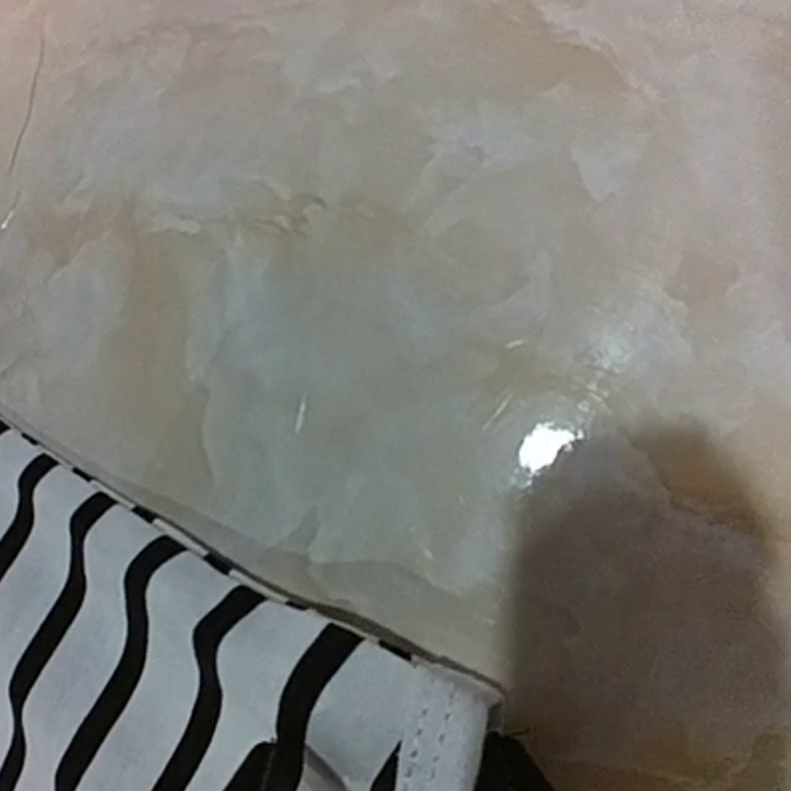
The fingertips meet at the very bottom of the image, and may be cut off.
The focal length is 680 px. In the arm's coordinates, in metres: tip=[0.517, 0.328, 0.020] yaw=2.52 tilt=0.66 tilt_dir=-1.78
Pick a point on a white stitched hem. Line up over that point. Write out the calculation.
White stitched hem: pixel (434, 784)
Spot straight below the gripper: (385, 771)
Gap right in the image ≈ 0.009 m
Gap up in the image ≈ 0.000 m
Image right, in the arm's axes = (cos(yaw), sin(yaw)) = (cos(2.52), sin(2.52)) = (-0.813, 0.582)
Image up, in the arm's axes = (-sin(yaw), cos(yaw)) = (-0.582, -0.813)
Move = gap right × image right + gap up × image up = 0.009 × (-0.813, 0.582) + 0.000 × (-0.582, -0.813) = (-0.007, 0.005) m
Goal = tip + move = (0.517, 0.328) + (-0.007, 0.005) = (0.510, 0.333) m
Length of the move = √((-0.007)² + 0.005²) = 0.009 m
Already lined up (within 0.02 m)? 0.009 < 0.02, so yes
